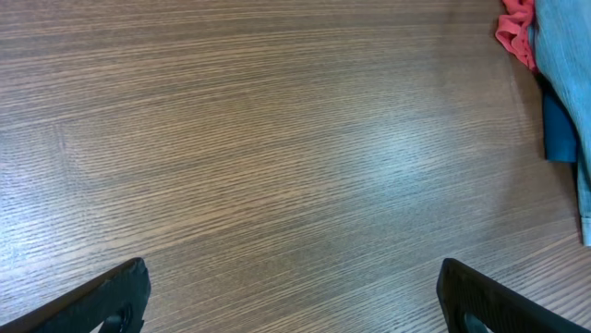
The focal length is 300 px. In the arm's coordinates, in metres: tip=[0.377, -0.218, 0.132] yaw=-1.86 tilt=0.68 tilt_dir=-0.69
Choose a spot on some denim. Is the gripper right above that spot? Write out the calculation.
Denim: pixel (563, 15)
Going straight down, the gripper lands at: (238, 239)
Gap right in the picture ≈ 0.338 m
Gap up in the picture ≈ 0.236 m
Picture right, in the arm's axes = (cos(yaw), sin(yaw)) = (cos(-1.86), sin(-1.86)) = (-0.285, -0.958)
Picture up, in the arm's axes = (-sin(yaw), cos(yaw)) = (0.958, -0.285)
Move = gap right · picture right + gap up · picture up = 0.338 · (-0.285, -0.958) + 0.236 · (0.958, -0.285) = (0.130, -0.391) m
Target = tip + move = (0.377, -0.218) + (0.130, -0.391) = (0.507, -0.609) m
Distance to move = √(0.130² + (-0.391)²) = 0.412 m
Lined up (within 0.02 m)? 0.412 ≥ 0.02, so no
